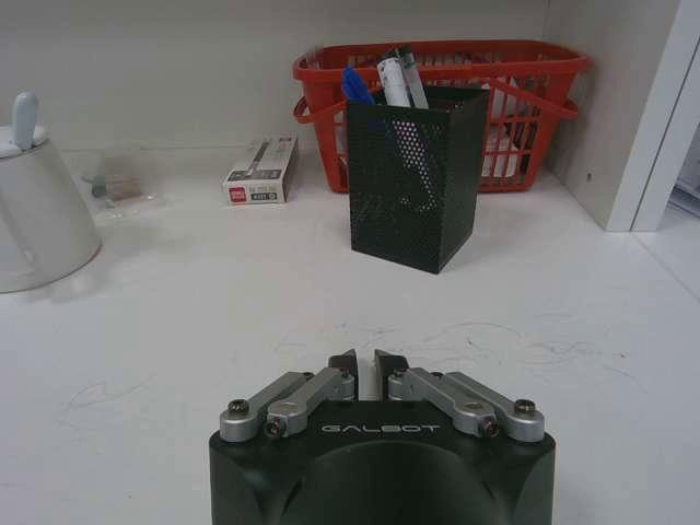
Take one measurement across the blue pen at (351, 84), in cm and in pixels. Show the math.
Physical size ≈ 2.1 cm
Opposite edges: (344, 70), (362, 102)
Apparent size = √((362 - 344)² + (102 - 70)²) = 37 px
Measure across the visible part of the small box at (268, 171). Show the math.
Physical size ≈ 6.0 cm
Opposite edges: (231, 171), (291, 171)
Apparent size = 291 - 231 = 60 px
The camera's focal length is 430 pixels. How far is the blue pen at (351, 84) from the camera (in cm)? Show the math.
Depth = focal length · physical size / apparent size = 430 · 2.1 / 37 = 24.4 cm
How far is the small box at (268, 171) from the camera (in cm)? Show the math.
Depth = focal length · physical size / apparent size = 430 · 6.0 / 60 = 43.0 cm
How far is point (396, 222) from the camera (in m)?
0.292
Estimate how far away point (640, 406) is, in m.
0.198
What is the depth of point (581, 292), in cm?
27.2
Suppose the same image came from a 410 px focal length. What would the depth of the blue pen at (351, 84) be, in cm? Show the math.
Depth = focal length · physical size / apparent size = 410 · 2.1 / 37 = 23.3 cm
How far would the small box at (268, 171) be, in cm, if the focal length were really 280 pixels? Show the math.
Depth = focal length · physical size / apparent size = 280 · 6.0 / 60 = 28.0 cm
